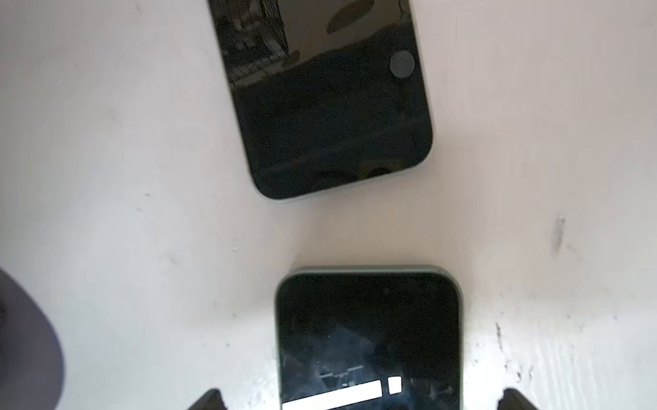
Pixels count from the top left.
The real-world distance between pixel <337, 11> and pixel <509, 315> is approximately 5.0 in.
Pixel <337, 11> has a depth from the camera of 4.6 in.
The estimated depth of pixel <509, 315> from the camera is 4.6 in.
